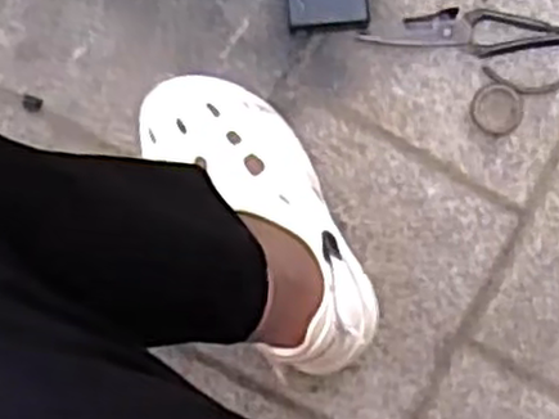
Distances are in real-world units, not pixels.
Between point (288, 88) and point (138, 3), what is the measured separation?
155mm

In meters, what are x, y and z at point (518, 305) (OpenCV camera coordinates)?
(0.220, 0.089, 0.810)

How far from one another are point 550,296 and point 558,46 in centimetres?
23.4

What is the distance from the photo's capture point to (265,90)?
827mm

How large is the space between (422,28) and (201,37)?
200mm

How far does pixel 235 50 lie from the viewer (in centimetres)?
83.2

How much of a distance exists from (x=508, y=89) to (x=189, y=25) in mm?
295

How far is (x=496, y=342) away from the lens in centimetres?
81.2

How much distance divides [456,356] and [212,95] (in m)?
0.318

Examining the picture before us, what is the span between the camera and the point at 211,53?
0.834 m

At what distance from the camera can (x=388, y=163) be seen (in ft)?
2.677

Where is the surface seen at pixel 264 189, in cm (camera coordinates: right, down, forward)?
(-1.0, -1.6, 73.6)

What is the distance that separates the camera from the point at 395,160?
81.6cm

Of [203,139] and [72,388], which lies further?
[203,139]

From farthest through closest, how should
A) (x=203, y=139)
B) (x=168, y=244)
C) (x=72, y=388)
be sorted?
(x=203, y=139) → (x=168, y=244) → (x=72, y=388)

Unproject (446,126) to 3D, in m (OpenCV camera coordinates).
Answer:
(0.153, -0.076, 0.816)

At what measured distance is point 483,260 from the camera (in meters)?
0.809

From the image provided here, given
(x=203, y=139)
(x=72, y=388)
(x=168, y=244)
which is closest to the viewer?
(x=72, y=388)

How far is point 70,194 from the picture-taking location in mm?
526

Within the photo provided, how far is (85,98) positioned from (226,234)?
26.7 centimetres

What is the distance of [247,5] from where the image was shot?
2.738ft

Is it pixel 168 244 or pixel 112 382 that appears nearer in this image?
pixel 112 382

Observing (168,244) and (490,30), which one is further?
(490,30)
